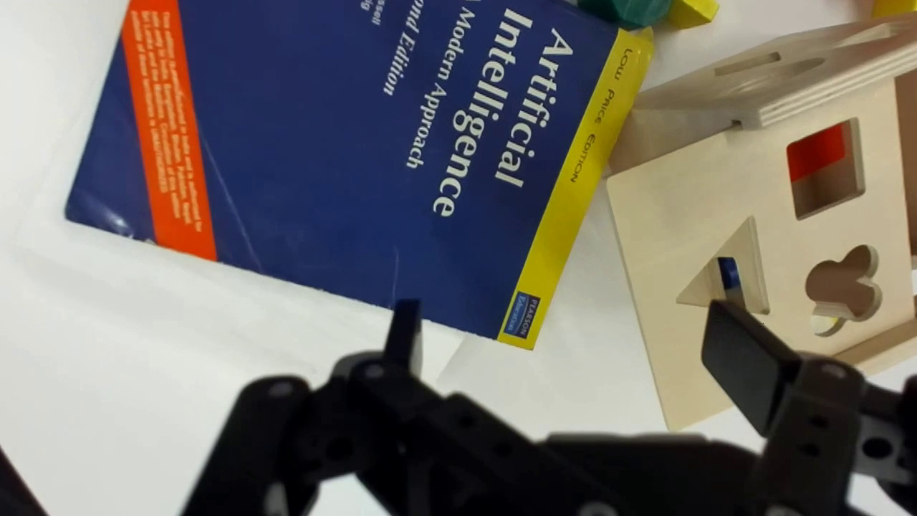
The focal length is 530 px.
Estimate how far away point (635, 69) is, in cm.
28.6
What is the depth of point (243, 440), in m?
0.09
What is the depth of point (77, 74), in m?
0.26
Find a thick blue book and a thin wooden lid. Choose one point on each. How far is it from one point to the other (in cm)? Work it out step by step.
Thick blue book: pixel (323, 142), depth: about 25.8 cm
Thin wooden lid: pixel (781, 246), depth: about 23.0 cm
Difference in the image plane: about 21.5 cm
Depth difference = 25.8 - 23.0 = 2.8 cm
Total distance = sqrt(difference in the image plane^2 + depth difference^2) = sqrt(21.5^2 + 2.8^2) = 21.7 cm
